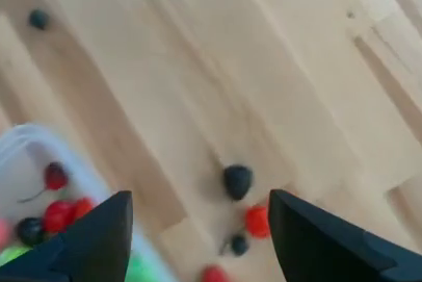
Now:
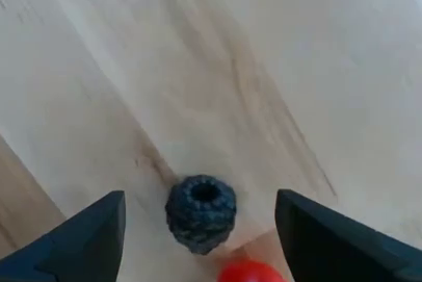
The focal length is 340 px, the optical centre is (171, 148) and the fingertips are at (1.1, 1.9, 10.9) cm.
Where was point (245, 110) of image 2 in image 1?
[251, 134]
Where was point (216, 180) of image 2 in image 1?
[243, 165]
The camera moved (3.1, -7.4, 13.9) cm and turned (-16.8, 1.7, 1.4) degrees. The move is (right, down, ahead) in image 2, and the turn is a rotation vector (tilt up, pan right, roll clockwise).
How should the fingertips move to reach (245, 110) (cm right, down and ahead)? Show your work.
In image 1: (251, 134)
Lens distortion: small
Corrected for the turn = (251, 134) rotated by (16.8, -1.7, -1.4) degrees = (243, 28)
Shift in y = 28 - 110 = -82 px
Pixels from centre = 28 - 148 = -120 px
Depth = (focal length * move down - pixels from centre * move ahead) / shift = (340 * (-7.4) - (-120) * 13.9) / (-82) = (-2516 - (-1668)) / (-82) = -848 / (-82) = 10.3 cm
Right of the camera = (x - centre x) * depth / focal length = (245 - 171) * 10.3 / 340 = 2.2 cm
Down from the camera = (y - centre y) * depth / focal length = (110 - 148) * 10.3 / 340 = -1.2 cm
From the fingertips = (right, down, depth) - fingertips = (2.2, -1.2, 10.3) - (1.1, 1.9, 10.9) = (1.1, -3.1, -0.6) cm
Between the fingers? no
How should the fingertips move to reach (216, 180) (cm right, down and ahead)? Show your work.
In image 1: (243, 165)
Lens distortion: small
Corrected for the turn = (243, 165) rotated by (16.8, -1.7, -1.4) degrees = (234, 62)
Shift in y = 62 - 180 = -118 px
Pixels from centre = 62 - 148 = -86 px
Depth = (focal length * move down - pixels from centre * move ahead) / shift = (340 * (-7.4) - (-86) * 13.9) / (-118) = (-2516 - (-1195.4)) / (-118) = -1320.6 / (-118) = 11.2 cm
Right of the camera = (x - centre x) * depth / focal length = (216 - 171) * 11.2 / 340 = 1.5 cm
Down from the camera = (y - centre y) * depth / focal length = (180 - 148) * 11.2 / 340 = 1.1 cm
From the fingertips = (right, down, depth) - fingertips = (1.5, 1.1, 11.2) - (1.1, 1.9, 10.9) = (0.4, -0.8, 0.3) cm
Between the fingers? maybe
